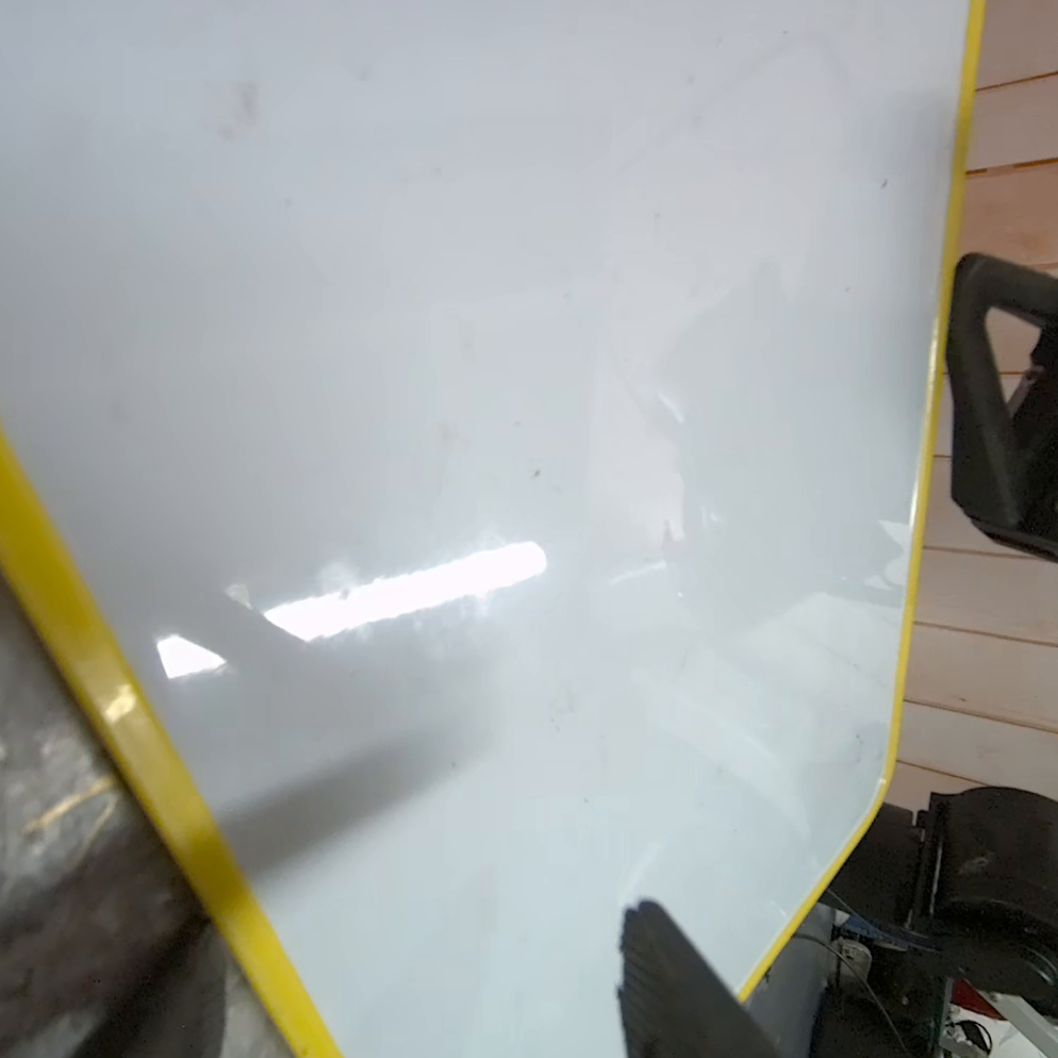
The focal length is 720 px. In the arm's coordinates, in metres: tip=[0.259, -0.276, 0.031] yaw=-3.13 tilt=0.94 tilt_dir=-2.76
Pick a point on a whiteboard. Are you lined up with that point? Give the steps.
Whiteboard: at (416, 211)
Where the gripper would land if it went straight down: (329, 881)
Gap right in the image ≈ 0.005 m
Gap up in the image ≈ 0.088 m
Image right, in the arm's axes = (cos(yaw), sin(yaw)) = (cos(-3.13), sin(-3.13)) = (-1.000, -0.012)
Image up, in the arm's axes = (-sin(yaw), cos(yaw)) = (0.012, -1.000)
Move = gap right × image right + gap up × image up = 0.005 × (-1.000, -0.012) + 0.088 × (0.012, -1.000) = (-0.004, -0.088) m
Target = tip + move = (0.259, -0.276) + (-0.004, -0.088) = (0.255, -0.364) m
Distance to move = √((-0.004)² + (-0.088)²) = 0.088 m
Lined up (within 0.02 m)? 0.088 ≥ 0.02, so no
